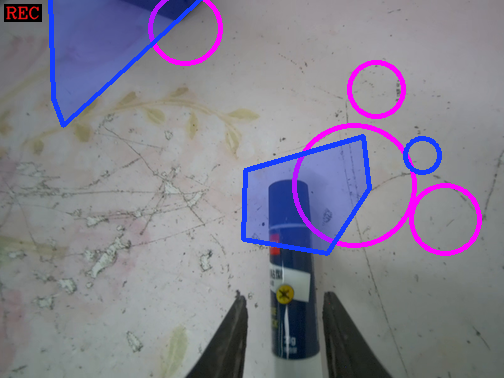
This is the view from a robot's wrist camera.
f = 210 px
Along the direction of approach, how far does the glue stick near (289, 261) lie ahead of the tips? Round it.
approx. 0.02 meters
